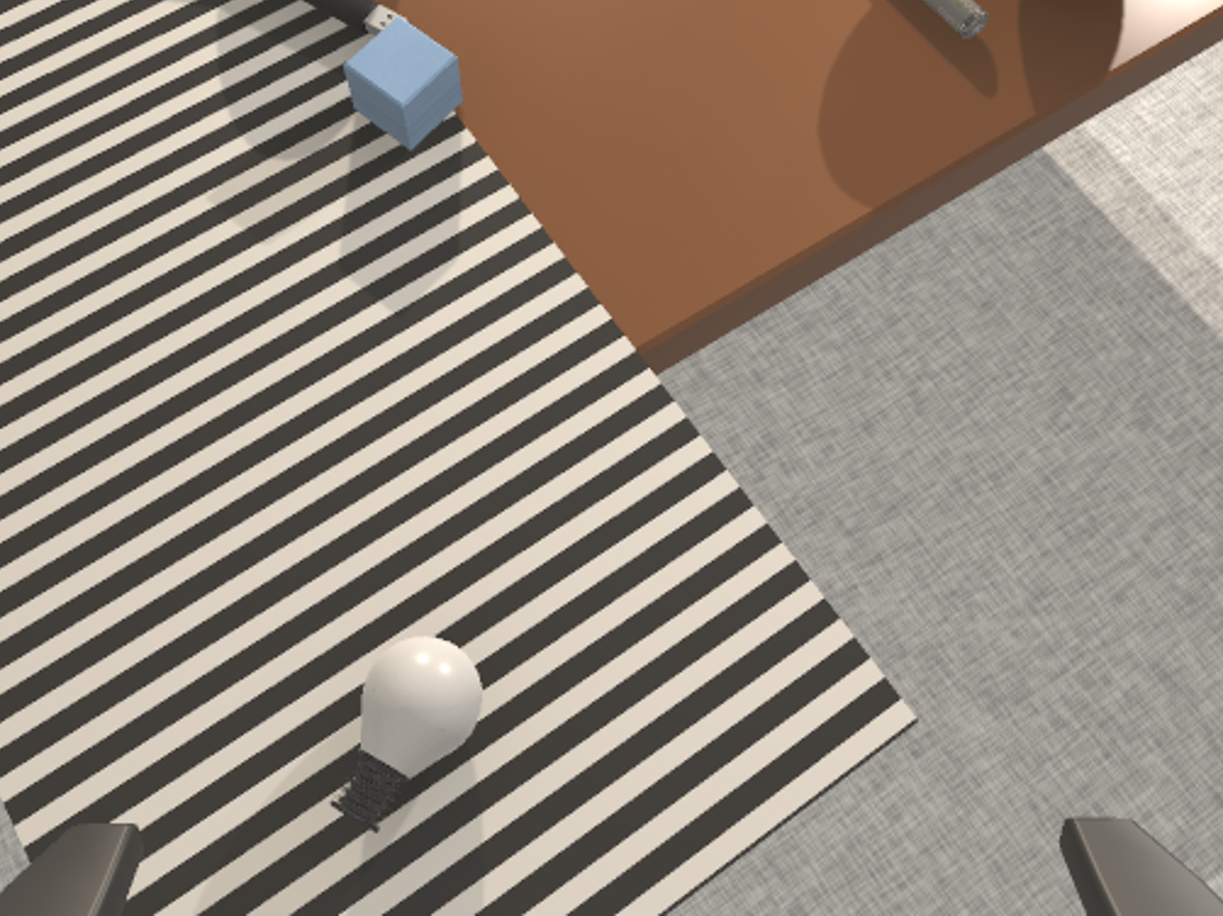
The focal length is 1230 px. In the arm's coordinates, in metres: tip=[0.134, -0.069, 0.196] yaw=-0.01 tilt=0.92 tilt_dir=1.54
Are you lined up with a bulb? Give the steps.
Bulb: pixel (410, 719)
Where the gripper would land if lowered vertically: (574, 868)
Gap right in the picture ≈ -0.038 m
Gap up in the picture ≈ 0.032 m
Picture right, in the arm's axes = (cos(yaw), sin(yaw)) = (cos(-0.01), sin(-0.01)) = (1.000, -0.010)
Picture up, in the arm's axes = (-sin(yaw), cos(yaw)) = (0.010, 1.000)
Move = gap right × picture right + gap up × picture up = -0.038 × (1.000, -0.010) + 0.032 × (0.010, 1.000) = (-0.038, 0.032) m
Target = tip + move = (0.134, -0.069) + (-0.038, 0.032) = (0.096, -0.037) m
Distance to move = √((-0.038)² + 0.032²) = 0.050 m
Lined up (within 0.02 m)? 0.050 ≥ 0.02, so no
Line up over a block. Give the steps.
Block: pixel (405, 81)
Where the gripper would land if lowered vertically: (574, 868)
Gap right in the picture ≈ -0.049 m
Gap up in the picture ≈ 0.214 m
Picture right, in the arm's axes = (cos(yaw), sin(yaw)) = (cos(-0.01), sin(-0.01)) = (1.000, -0.010)
Picture up, in the arm's axes = (-sin(yaw), cos(yaw)) = (0.010, 1.000)
Move = gap right × picture right + gap up × picture up = -0.049 × (1.000, -0.010) + 0.214 × (0.010, 1.000) = (-0.047, 0.214) m
Target = tip + move = (0.134, -0.069) + (-0.047, 0.214) = (0.087, 0.145) m
Distance to move = √((-0.047)² + 0.214²) = 0.219 m
Lined up before the move (within 0.02 m)? 0.219 ≥ 0.02, so no
